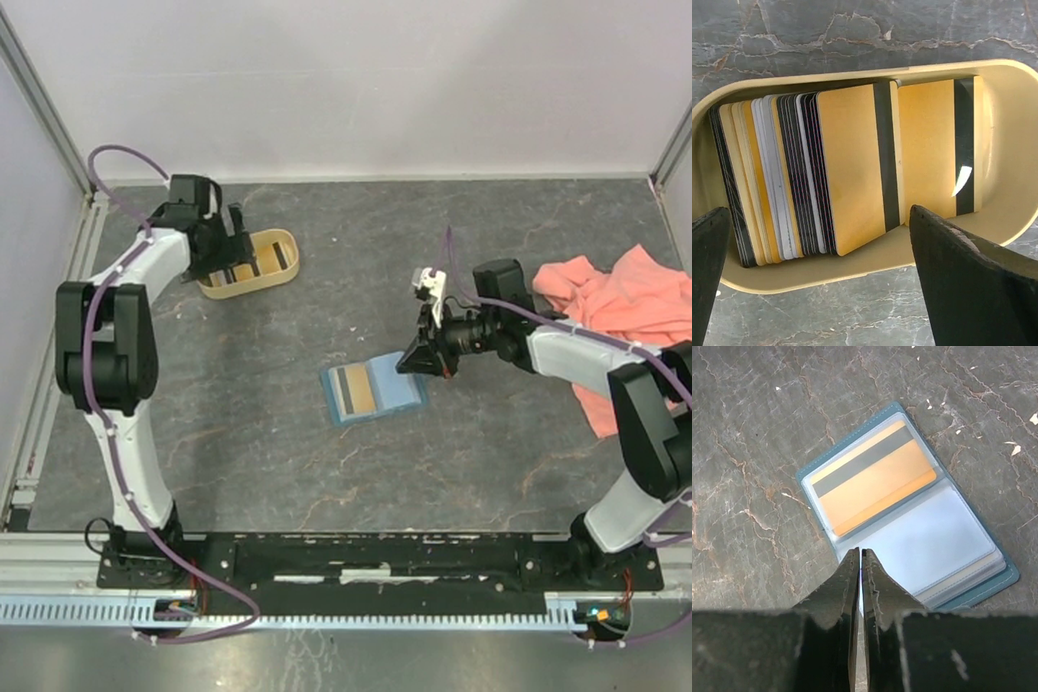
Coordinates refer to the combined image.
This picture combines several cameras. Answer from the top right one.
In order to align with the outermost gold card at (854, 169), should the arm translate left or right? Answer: right
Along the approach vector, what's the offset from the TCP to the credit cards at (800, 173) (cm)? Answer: 2.0 cm
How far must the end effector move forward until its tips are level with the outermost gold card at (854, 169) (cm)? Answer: 2.3 cm
